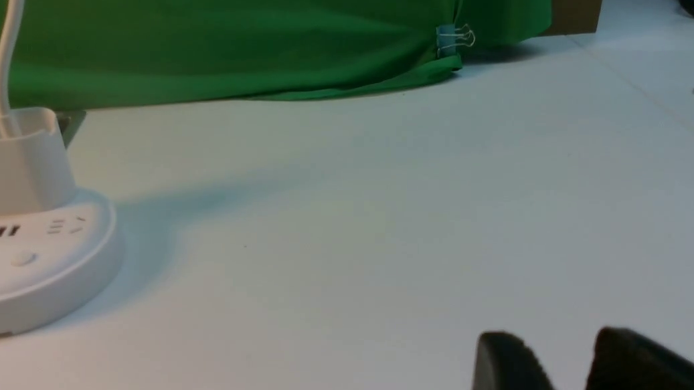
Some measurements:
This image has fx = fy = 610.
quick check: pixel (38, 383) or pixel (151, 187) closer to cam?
Pixel (38, 383)
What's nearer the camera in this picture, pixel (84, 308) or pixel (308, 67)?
Pixel (84, 308)
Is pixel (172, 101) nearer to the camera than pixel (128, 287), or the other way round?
Pixel (128, 287)
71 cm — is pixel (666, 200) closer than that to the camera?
Yes
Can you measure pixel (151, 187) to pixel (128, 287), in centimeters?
12.9 cm
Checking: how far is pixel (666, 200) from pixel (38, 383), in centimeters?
42.9 cm
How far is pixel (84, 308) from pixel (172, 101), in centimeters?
31.7 cm
